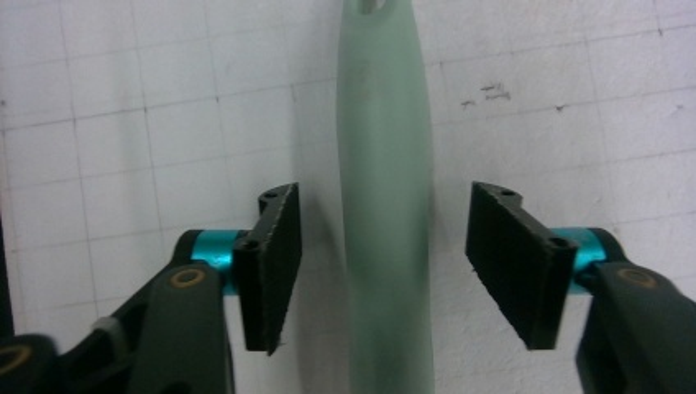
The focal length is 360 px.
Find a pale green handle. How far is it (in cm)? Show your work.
Position in the image: (383, 94)
Edges: (344, 197), (428, 196)
Apparent span = √((428 − 344)² + (197 − 196)²) = 84 px
Real span ≈ 2.1 cm
Distance = focal length × real span / apparent span = 360 × 2.1 / 84 = 9.0 cm
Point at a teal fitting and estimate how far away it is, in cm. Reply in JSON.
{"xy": [214, 245], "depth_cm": 7.1}
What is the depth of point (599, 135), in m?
0.11
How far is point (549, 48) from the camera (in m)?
0.11
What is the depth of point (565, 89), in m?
0.11
